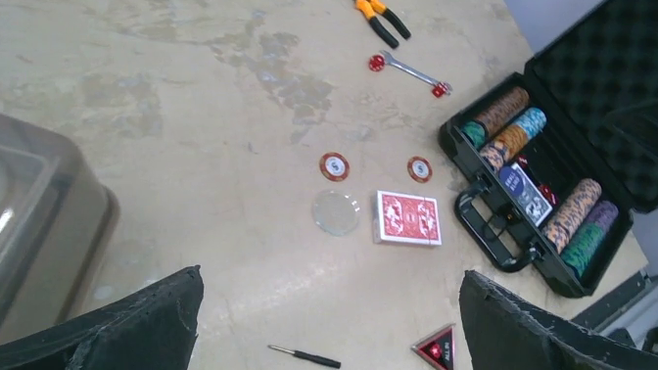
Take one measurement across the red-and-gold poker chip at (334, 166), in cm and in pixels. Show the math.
Physical size ≈ 4.0 cm
Endpoints: (323, 155), (345, 177)
Size in the image = sqrt((345 - 323)^2 + (177 - 155)^2) = 31 px
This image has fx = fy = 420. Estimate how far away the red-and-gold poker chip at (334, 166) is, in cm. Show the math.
Distance from the camera = focal length * physical size / size in the image = 420 * 4.0 / 31 = 54.2 cm
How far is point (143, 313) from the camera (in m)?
0.103
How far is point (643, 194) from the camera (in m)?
0.693
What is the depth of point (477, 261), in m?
0.585
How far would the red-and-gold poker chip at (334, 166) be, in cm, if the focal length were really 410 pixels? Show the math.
Distance from the camera = focal length * physical size / size in the image = 410 * 4.0 / 31 = 52.9 cm
